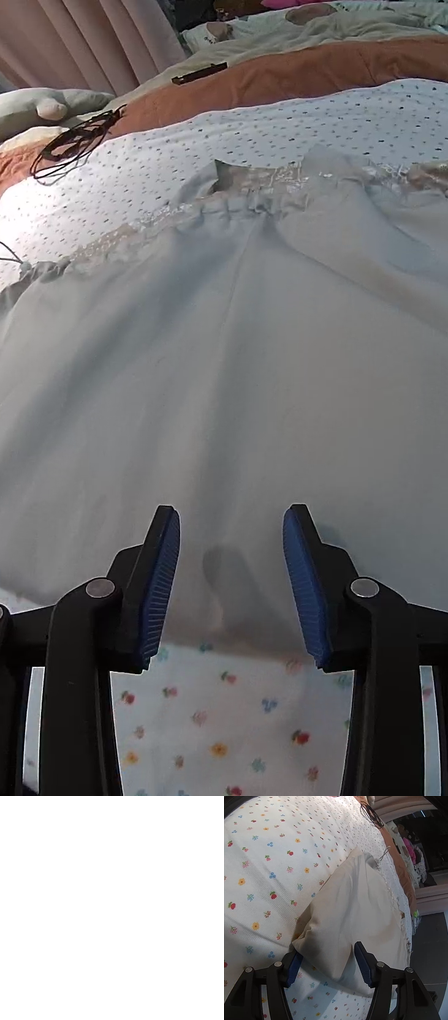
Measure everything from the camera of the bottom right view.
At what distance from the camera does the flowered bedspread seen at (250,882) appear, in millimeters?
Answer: around 74 mm
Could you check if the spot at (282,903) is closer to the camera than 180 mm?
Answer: yep
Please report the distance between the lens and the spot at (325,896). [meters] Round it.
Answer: around 0.11 m
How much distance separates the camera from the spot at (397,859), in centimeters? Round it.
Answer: around 60 cm
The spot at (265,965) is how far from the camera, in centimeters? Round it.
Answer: around 7 cm
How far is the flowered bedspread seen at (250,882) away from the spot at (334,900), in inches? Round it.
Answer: around 3 in
